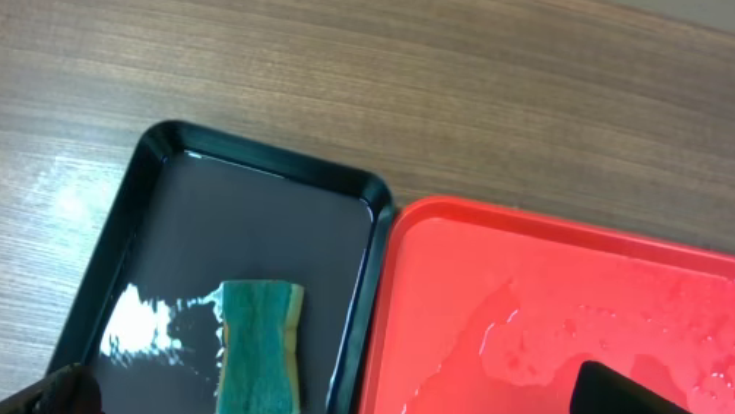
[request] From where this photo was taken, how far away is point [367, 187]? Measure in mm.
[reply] Roughly 366mm from the viewpoint.
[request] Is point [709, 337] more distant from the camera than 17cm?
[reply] yes
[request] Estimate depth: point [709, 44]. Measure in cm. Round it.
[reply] Approximately 49cm.
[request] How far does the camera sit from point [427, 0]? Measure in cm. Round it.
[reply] I'd estimate 46cm.
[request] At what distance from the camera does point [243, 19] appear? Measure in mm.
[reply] The depth is 419mm.
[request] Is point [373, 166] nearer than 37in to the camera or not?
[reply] yes
